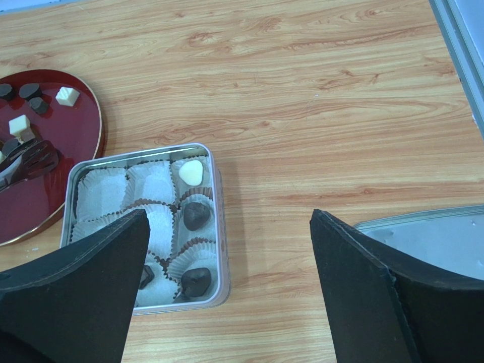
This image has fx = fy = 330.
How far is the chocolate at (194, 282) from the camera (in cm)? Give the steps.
Actual size ~ 3.3 cm
Edge pixels: (181, 284), (211, 281)
Size in pixels = sqrt((211 - 181)**2 + (284 - 281)**2) = 30 px
Depth = focal length * actual size / size in pixels = 330 * 3.3 / 30 = 36.3 cm
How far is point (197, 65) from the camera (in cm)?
51.4
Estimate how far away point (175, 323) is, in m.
0.365
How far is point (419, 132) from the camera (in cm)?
40.9
